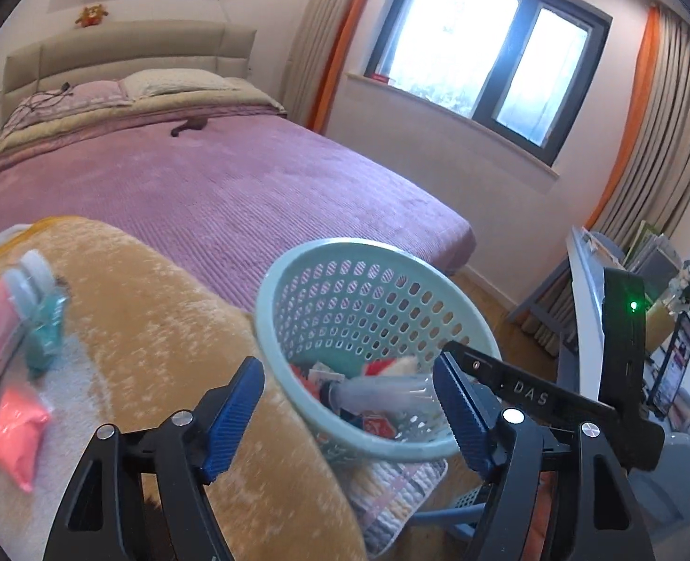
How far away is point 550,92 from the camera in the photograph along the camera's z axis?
3.718 feet

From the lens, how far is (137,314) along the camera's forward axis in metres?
0.163

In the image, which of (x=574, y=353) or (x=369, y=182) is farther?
(x=574, y=353)

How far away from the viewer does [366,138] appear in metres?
1.947

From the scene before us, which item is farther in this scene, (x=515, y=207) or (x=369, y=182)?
(x=515, y=207)

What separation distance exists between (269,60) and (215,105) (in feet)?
3.611

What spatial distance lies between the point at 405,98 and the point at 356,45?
659 mm

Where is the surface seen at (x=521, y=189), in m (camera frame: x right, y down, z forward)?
(1.034, -0.542, 1.416)

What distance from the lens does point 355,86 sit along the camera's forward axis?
6.016 ft

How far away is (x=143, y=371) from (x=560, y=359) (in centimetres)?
170.6

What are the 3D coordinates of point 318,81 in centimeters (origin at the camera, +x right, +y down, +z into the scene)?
(-21.1, -155.2, 186.3)

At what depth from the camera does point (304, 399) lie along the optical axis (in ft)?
0.595

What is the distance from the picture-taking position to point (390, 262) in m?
0.378

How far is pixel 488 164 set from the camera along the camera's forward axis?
58.84 inches

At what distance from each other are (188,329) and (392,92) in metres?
2.061

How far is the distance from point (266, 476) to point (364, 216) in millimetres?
754

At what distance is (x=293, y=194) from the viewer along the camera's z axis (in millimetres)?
791

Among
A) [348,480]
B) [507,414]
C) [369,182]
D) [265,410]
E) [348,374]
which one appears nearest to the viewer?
[507,414]

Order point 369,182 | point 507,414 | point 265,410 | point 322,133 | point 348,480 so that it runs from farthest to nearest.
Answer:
point 322,133, point 369,182, point 348,480, point 265,410, point 507,414

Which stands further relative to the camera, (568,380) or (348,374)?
(568,380)

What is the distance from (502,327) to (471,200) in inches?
31.74

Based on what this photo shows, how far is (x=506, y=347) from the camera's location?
1.424 m

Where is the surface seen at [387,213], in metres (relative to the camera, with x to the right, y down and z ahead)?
(0.133, -0.208, 0.883)
